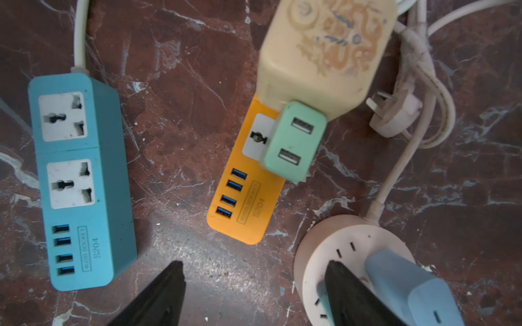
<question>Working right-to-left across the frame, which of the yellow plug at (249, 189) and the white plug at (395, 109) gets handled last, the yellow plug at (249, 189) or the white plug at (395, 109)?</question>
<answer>the yellow plug</answer>
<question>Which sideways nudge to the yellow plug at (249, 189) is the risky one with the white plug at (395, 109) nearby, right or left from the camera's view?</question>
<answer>right</answer>
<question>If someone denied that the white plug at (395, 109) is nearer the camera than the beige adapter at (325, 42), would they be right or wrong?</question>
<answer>right</answer>
